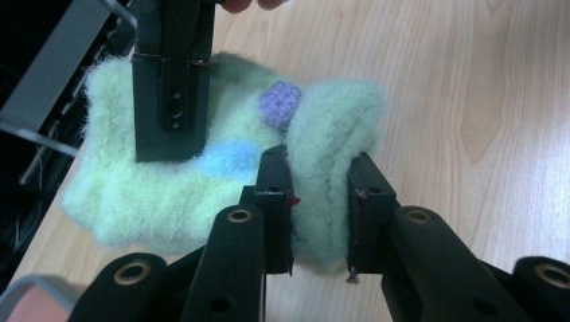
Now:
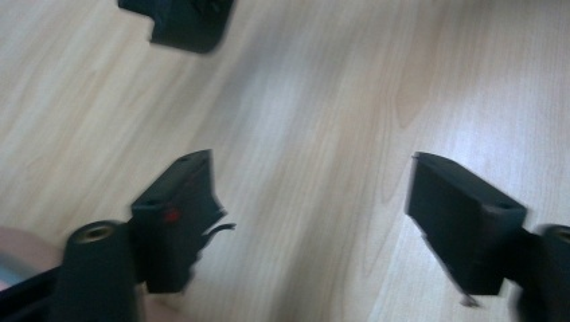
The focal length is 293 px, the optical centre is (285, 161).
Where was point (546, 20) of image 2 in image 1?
out of view
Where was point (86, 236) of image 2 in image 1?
on the gripper
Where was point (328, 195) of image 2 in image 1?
hidden
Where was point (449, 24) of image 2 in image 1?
[516, 34]
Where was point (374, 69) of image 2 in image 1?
[431, 101]
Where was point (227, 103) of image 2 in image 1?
hidden
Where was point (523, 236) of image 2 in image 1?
on the gripper
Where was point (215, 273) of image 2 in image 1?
out of view
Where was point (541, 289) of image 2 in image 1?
on the gripper
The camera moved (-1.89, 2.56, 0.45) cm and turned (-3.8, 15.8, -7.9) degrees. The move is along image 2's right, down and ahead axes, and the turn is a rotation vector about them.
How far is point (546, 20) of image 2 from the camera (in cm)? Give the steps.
Same point in image 1: out of view, so can't triangulate
Depth ≈ 23.3 cm
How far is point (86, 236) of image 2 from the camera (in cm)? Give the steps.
Same point in image 1: it moves with the camera, so can't triangulate
Depth ≈ 6.7 cm
